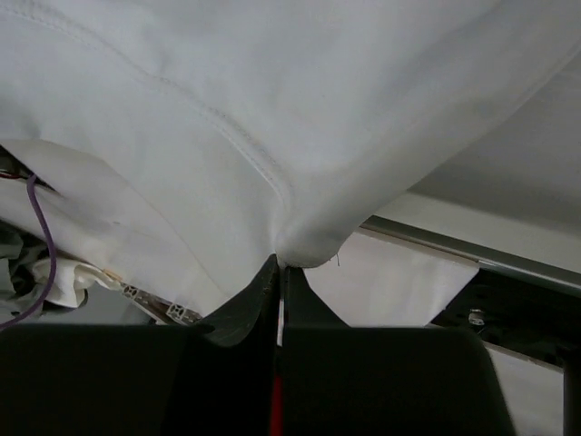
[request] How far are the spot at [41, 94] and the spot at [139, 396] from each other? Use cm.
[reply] Approximately 22.3 centimeters
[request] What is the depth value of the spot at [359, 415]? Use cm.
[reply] Approximately 2.9 centimeters
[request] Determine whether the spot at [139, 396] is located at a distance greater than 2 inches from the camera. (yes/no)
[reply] No
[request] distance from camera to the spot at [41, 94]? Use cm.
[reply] Approximately 19.4 centimeters
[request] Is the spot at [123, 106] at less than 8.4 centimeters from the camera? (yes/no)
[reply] No
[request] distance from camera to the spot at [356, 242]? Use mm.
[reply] Approximately 225 millimeters
